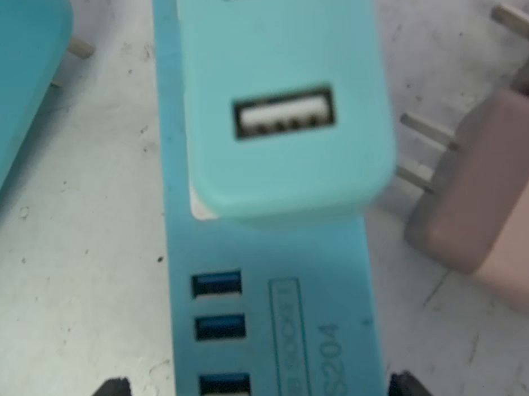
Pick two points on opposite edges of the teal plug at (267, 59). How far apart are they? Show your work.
True size ≈ 2.5 cm
Opposite edges: (184, 72), (379, 42)
Apparent size = √((379 − 184)² + (72 − 42)²) = 197 px
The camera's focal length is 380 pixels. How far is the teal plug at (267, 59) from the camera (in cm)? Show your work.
Distance = focal length × true size ÷ apparent size = 380 × 2.5 ÷ 197 = 4.8 cm
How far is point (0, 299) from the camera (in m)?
0.14
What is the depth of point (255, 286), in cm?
9.0
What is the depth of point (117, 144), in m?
0.14
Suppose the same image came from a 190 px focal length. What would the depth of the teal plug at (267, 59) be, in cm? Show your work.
Distance = focal length × true size ÷ apparent size = 190 × 2.5 ÷ 197 = 2.4 cm
